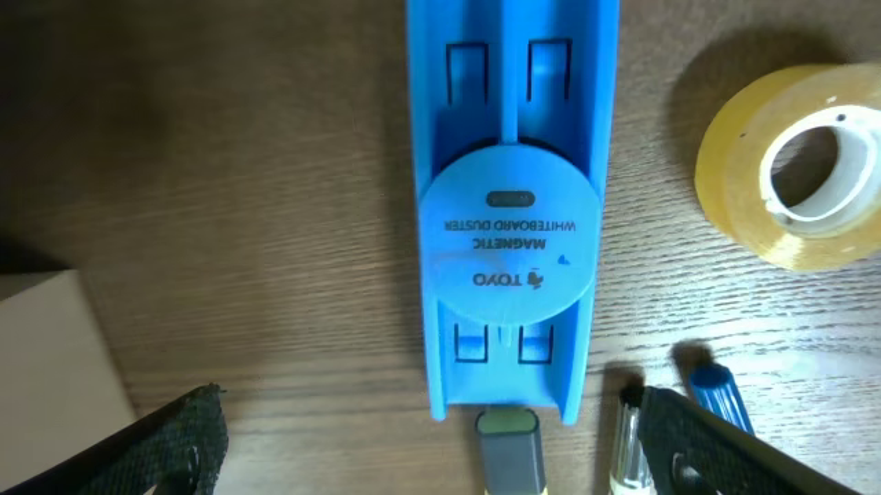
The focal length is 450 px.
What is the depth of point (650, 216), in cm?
14.8
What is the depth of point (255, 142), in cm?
15.0
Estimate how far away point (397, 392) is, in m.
0.182
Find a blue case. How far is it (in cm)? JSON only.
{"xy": [512, 57], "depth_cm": 11.5}
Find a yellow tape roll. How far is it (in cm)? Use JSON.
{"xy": [818, 234], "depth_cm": 12.8}
